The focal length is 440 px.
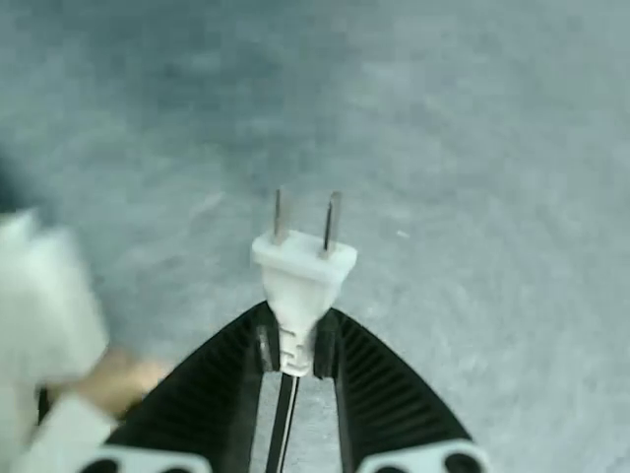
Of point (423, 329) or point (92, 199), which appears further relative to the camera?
point (423, 329)

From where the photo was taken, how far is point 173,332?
0.170 m

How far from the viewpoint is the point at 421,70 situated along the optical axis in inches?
5.72

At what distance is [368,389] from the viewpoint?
94 millimetres

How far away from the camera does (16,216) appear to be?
0.150 meters

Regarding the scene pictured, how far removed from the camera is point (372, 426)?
0.085 m

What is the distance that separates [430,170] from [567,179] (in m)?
0.052

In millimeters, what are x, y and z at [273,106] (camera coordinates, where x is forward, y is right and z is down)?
(146, -18, -43)

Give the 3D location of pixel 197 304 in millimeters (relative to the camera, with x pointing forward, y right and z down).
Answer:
(168, -49, 26)

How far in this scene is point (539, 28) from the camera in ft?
0.473

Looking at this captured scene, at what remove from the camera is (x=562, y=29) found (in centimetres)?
14.5

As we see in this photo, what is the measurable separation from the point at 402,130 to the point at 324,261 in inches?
2.77

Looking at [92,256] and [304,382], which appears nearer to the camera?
[92,256]

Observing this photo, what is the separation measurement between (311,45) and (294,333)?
0.089m

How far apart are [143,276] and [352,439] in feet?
0.360

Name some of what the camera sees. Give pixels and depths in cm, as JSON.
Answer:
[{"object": "white two-prong plug", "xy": [300, 271], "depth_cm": 10.3}]

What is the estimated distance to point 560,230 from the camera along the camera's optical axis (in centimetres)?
17.1

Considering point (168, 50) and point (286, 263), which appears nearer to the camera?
point (286, 263)
